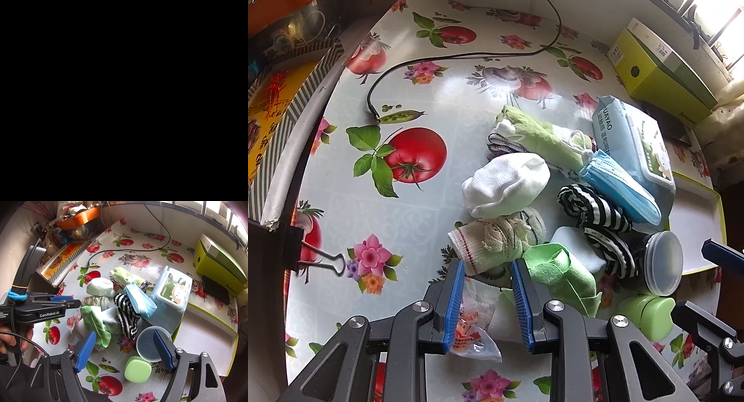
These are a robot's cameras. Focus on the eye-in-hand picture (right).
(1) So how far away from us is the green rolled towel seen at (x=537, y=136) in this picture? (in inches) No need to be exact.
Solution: Depth: 8 in.
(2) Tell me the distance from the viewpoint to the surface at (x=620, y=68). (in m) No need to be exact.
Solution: The depth is 0.35 m.
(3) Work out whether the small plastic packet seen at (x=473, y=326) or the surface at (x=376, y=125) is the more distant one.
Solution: The surface at (x=376, y=125) is further.
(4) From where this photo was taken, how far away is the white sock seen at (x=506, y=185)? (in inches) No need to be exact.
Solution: The white sock seen at (x=506, y=185) sits about 6 in away.
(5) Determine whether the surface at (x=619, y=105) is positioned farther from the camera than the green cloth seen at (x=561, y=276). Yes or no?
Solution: yes
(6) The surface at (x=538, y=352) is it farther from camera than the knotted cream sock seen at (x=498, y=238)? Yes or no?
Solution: no
